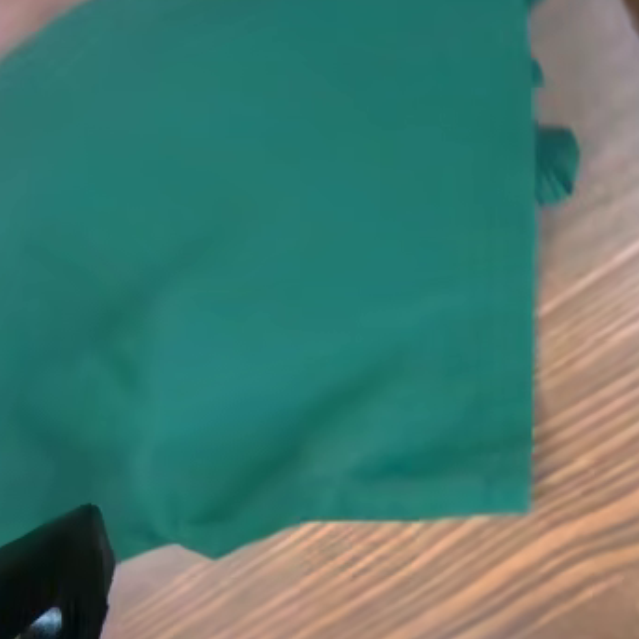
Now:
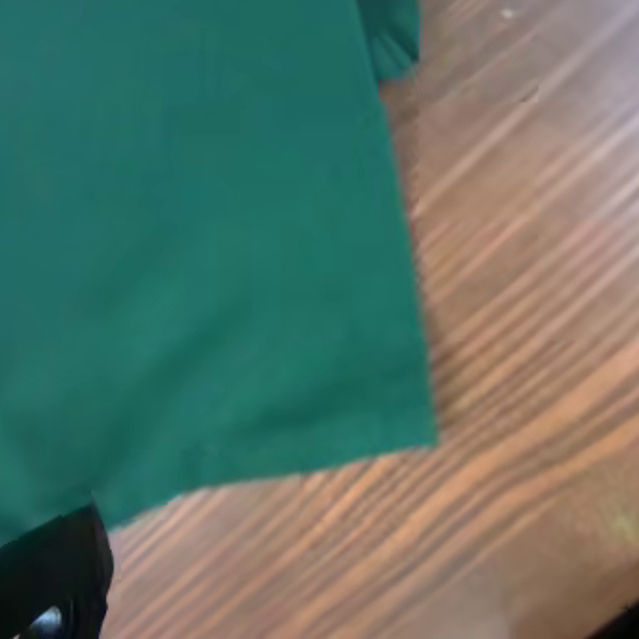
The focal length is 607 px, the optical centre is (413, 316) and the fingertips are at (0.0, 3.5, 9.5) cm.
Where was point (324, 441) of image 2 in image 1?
[429, 495]
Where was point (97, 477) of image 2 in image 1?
[229, 502]
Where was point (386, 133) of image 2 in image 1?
[533, 242]
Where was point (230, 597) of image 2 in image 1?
[315, 621]
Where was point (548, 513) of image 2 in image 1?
[613, 588]
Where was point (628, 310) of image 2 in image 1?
out of view
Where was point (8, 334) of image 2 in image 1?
[184, 368]
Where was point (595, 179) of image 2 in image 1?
out of view
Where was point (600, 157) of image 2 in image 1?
out of view
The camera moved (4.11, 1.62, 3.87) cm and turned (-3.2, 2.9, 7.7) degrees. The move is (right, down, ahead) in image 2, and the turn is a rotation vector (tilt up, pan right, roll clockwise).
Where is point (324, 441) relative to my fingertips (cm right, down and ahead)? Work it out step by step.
Match in image 1: (429, 495)
Lens distortion: small
With the camera's turn undone = (429, 495) rotated by (3.2, -2.9, -7.7) degrees = (420, 457)
Parallax in x = 420 − 324 = 96 px
Pixels from centre = 420 − 413 = 7 px
Depth = (focal length × move right − pixels from centre × move ahead) / parallax = (607 × 4.11 − 7 × 3.87) / 96 = (2494.77 − 27.09) / 96 = 2467.68 / 96 = 25.7 cm
Right of the camera = (x − centre x) × depth / focal length = (324 − 413) × 25.7 / 607 = -3.8 cm
Down from the camera = (y − centre y) × depth / focal length = (441 − 316) × 25.7 / 607 = 5.3 cm
From the fingertips = (right, down, depth) − fingertips = (-3.8, 5.3, 25.7) − (0.0, 3.5, 9.5) = (-3.8, 1.8, 16.2) cm
Would closing now pinch that exact spot? no
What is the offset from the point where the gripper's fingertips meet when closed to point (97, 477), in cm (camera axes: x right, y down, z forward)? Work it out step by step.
Match in image 1: (229, 502)
Lens distortion: small
With the camera's turn undone = (229, 502) rotated by (3.2, -2.9, -7.7) degrees = (223, 493)
Parallax in x = 223 − 97 = 126 px
Pixels from centre = 223 − 413 = -190 px
Depth = (focal length × move right − pixels from centre × move ahead) / parallax = (607 × 4.11 − (-190) × 3.87) / 126 = (2494.77 − (-735.3)) / 126 = 3230.07 / 126 = 25.6 cm
Right of the camera ≈ -13.5 cm
Down from the camera ≈ 6.9 cm
From the fingertips = (right, down, depth) − fingertips = (-13.5, 6.9, 25.6) − (0.0, 3.5, 9.5) = (-13.5, 3.4, 16.1) cm
Would closing now pinch that exact spot? no
